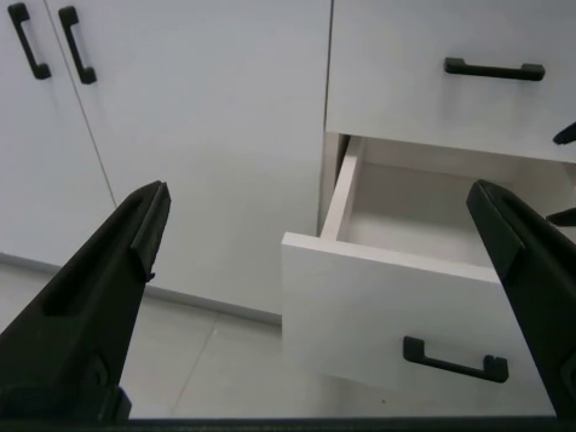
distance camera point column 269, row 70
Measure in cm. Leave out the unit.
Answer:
51.0
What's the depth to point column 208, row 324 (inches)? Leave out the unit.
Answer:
34.9
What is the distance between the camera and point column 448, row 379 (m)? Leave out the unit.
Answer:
0.431
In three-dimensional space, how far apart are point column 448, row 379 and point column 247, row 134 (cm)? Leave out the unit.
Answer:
40.4
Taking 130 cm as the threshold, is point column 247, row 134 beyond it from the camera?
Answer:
No.
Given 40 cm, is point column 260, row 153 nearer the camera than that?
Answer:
No.
